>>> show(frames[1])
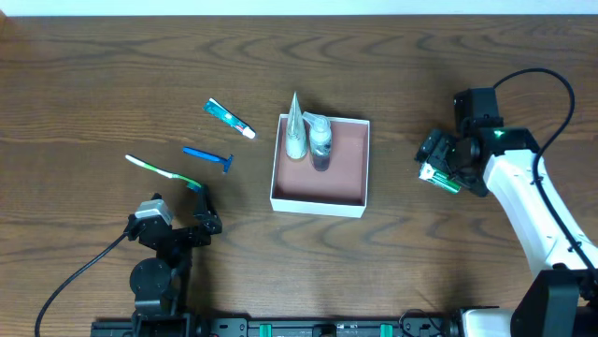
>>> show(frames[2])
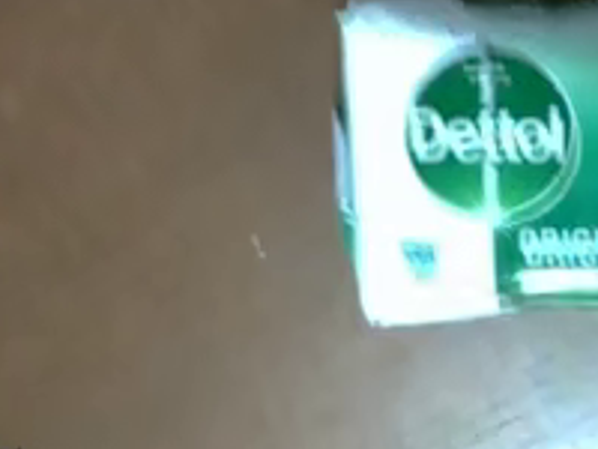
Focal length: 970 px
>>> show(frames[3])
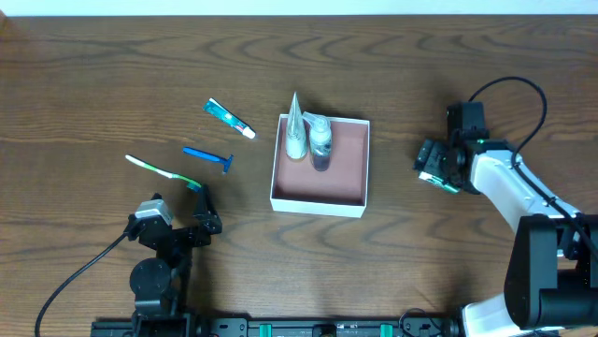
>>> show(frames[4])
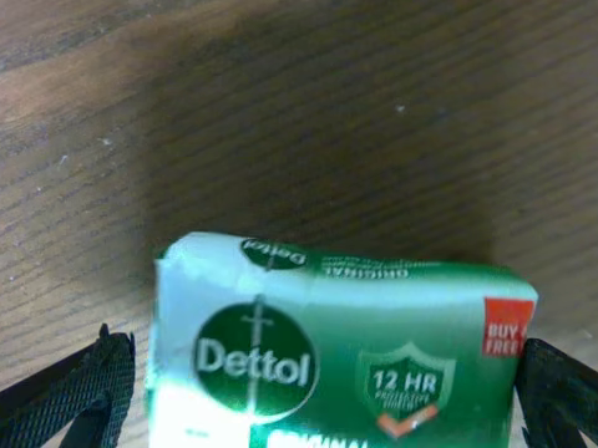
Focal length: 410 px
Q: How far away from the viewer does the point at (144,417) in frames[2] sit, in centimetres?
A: 21.9
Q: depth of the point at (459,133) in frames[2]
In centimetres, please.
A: 15.2
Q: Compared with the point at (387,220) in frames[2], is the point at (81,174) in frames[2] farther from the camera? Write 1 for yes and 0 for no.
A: 1
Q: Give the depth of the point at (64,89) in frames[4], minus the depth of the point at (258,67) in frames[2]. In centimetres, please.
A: -7.7
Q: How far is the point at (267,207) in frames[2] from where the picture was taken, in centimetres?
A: 19.9
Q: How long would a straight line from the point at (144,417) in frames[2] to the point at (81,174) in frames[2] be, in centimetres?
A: 5.3
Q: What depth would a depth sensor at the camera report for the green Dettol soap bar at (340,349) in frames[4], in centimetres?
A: 8.6
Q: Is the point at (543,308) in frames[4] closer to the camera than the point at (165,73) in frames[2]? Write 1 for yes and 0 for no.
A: 1
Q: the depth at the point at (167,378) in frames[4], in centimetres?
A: 9.2
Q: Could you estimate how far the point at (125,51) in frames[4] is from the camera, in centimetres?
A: 11.2
